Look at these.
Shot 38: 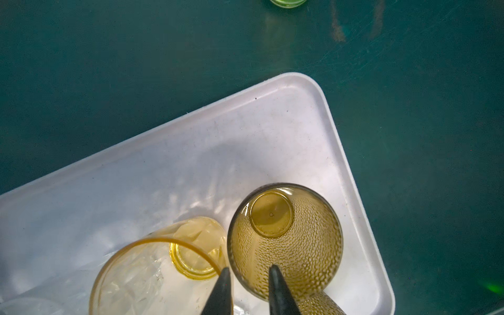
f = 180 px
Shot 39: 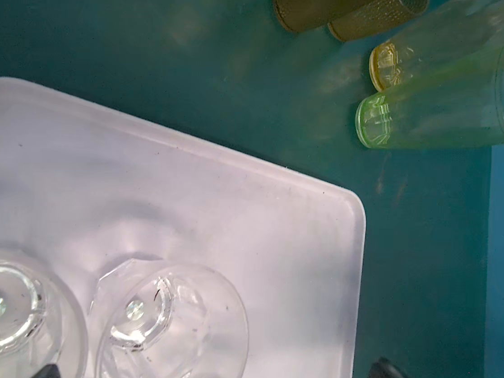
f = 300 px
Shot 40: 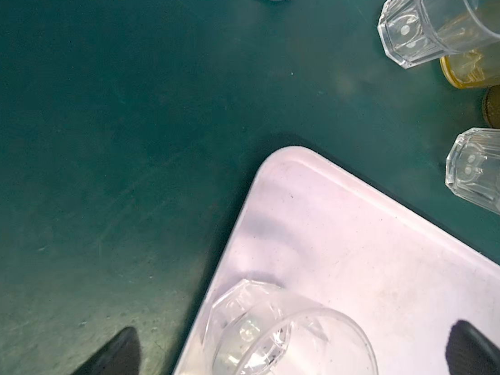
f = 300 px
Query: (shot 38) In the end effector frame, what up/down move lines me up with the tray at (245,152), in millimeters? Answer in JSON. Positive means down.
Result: {"down_mm": -22}
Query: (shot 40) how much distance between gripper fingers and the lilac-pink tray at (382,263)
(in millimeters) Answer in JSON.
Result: {"estimate_mm": 197}
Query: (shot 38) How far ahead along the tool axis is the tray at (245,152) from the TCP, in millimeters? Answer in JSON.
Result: {"estimate_mm": 113}
